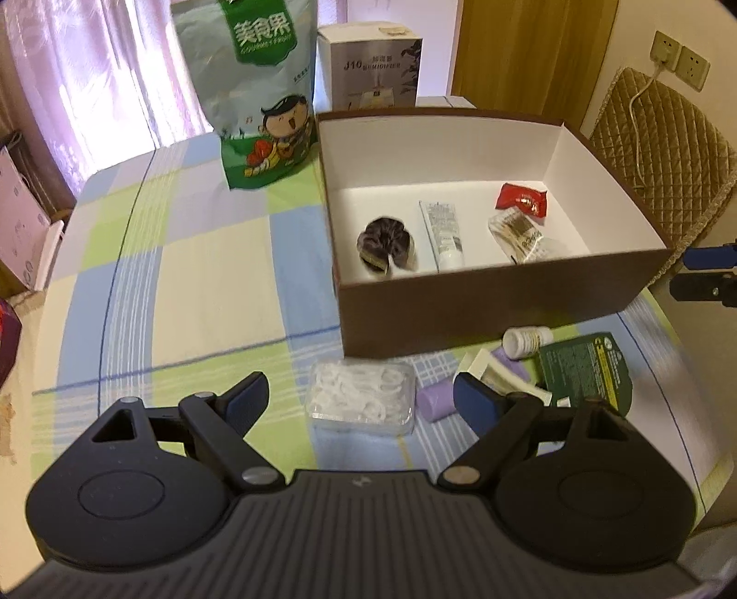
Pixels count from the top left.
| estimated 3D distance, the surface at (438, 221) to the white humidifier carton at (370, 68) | 22 cm. |
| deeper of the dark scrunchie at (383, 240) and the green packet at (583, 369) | The dark scrunchie. |
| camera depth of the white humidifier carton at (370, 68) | 38 cm. |
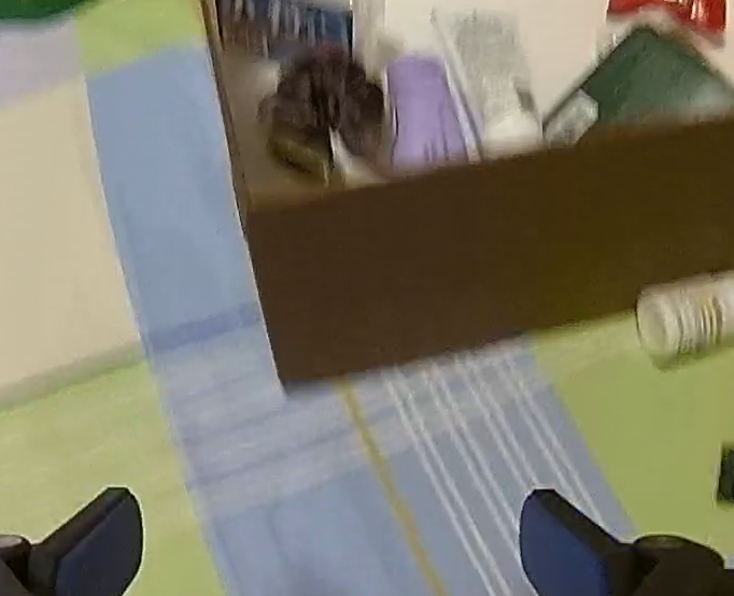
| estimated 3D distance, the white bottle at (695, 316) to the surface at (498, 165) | 12 cm. |
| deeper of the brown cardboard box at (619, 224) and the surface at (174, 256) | The surface at (174, 256). |
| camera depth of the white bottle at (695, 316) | 29 cm. |
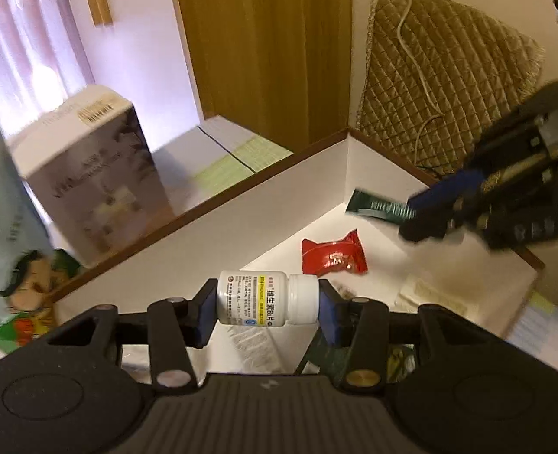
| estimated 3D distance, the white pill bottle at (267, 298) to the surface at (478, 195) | 12 cm. |
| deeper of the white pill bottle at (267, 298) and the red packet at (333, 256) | The red packet. |
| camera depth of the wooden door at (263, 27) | 54 cm. |
